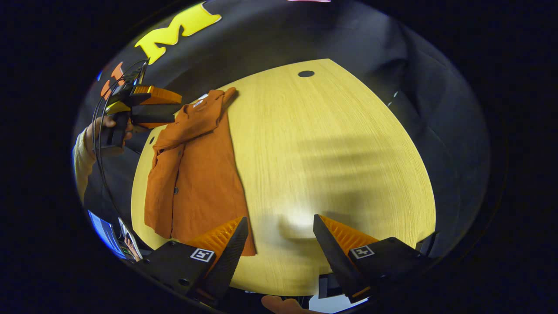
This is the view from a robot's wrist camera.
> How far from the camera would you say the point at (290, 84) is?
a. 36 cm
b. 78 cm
a
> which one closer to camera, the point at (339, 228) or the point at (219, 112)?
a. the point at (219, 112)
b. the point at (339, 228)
b
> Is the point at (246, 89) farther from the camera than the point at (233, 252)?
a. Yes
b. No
a
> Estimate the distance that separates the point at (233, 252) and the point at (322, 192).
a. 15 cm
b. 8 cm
a
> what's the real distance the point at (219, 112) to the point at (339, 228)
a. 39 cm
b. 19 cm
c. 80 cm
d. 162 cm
a
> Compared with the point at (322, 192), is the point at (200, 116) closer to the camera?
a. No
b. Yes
a
